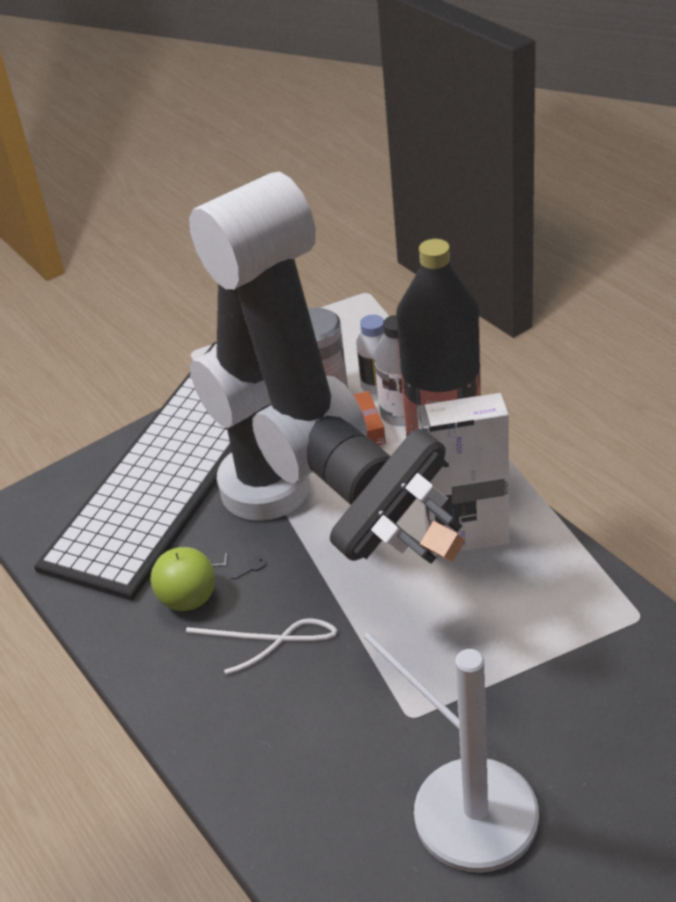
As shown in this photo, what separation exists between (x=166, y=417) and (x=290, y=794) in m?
0.569

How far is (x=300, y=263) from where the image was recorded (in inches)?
123.67

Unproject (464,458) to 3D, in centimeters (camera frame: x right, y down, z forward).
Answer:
(13.1, 0.8, 128.1)

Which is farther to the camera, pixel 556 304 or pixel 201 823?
pixel 556 304

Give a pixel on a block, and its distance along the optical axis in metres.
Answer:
(443, 542), 1.143 metres

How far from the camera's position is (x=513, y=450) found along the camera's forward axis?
2556mm

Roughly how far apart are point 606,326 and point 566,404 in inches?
11.46

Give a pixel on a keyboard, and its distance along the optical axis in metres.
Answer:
(143, 500), 1.460 metres

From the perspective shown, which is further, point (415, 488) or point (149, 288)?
point (149, 288)

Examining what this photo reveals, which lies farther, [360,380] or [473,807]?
[360,380]

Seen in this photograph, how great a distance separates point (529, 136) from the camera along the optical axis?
251.3 cm

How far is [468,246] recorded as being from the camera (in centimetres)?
279.8

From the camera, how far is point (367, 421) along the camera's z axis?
1.508 metres

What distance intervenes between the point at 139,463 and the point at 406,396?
352 millimetres

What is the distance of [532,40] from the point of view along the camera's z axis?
7.819ft

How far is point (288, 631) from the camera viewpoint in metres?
1.308

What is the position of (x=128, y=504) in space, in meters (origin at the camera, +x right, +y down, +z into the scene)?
(-0.246, 0.063, 1.458)

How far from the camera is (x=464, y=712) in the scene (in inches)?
39.73

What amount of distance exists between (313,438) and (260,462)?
0.563 ft
